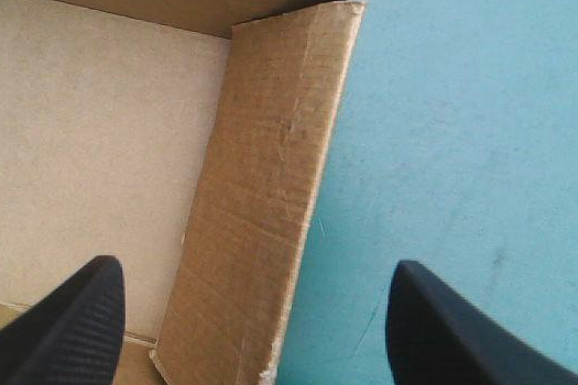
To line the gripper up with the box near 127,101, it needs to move 2.8in left.
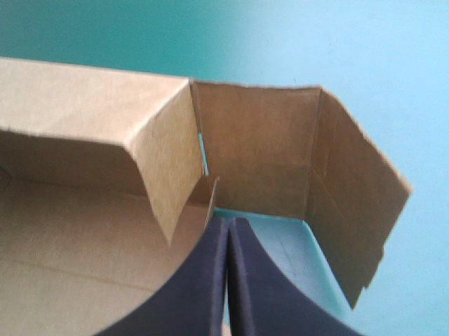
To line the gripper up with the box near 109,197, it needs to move 5.6in left.
